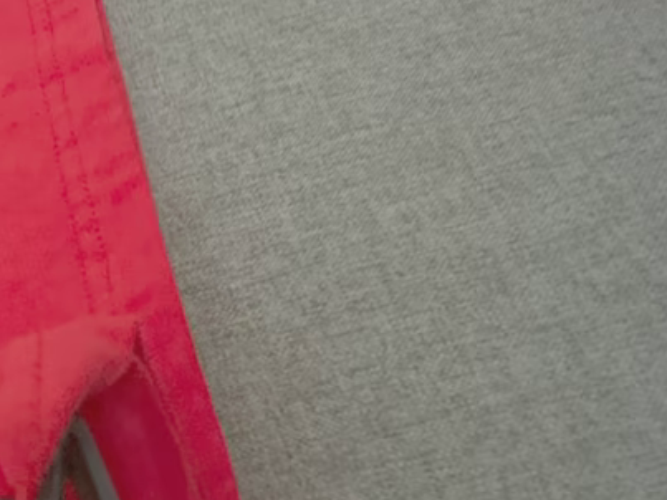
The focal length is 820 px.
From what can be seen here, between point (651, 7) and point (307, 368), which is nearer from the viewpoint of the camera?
point (307, 368)

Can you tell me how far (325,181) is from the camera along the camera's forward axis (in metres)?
0.174

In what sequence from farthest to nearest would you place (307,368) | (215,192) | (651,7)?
(651,7)
(215,192)
(307,368)

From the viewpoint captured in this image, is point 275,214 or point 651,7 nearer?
point 275,214

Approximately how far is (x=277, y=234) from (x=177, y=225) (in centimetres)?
2.0

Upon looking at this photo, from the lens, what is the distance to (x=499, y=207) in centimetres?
17.1

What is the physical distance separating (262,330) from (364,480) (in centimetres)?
3.3

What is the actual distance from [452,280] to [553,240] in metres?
0.019

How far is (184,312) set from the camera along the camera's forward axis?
0.152 metres

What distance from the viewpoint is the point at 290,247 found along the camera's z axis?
0.165 meters

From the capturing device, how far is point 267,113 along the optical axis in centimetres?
18.5

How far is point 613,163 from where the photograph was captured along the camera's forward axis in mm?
177

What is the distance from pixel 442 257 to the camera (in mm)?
164

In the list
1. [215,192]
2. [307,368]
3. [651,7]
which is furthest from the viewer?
[651,7]

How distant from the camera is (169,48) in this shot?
0.200 meters

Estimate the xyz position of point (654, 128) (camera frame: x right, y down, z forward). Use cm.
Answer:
(5.7, -2.2, 18.2)

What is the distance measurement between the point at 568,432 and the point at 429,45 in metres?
0.091

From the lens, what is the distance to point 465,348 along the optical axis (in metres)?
0.153

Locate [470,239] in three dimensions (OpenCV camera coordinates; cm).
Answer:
(2.4, -0.1, 16.6)

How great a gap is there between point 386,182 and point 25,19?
10.2 centimetres

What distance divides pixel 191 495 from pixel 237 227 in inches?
2.29

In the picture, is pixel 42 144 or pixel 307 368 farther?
pixel 42 144

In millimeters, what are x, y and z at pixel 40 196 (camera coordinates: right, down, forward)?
(-61, -13, 169)
